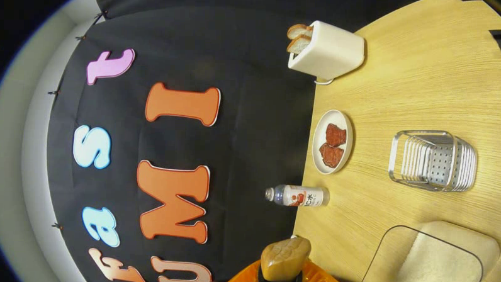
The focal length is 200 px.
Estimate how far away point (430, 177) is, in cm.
25.2
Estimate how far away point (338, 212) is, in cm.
56.4
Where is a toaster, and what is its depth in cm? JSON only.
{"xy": [326, 52], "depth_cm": 39.1}
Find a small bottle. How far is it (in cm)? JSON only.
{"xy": [296, 196], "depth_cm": 56.2}
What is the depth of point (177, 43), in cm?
58.8
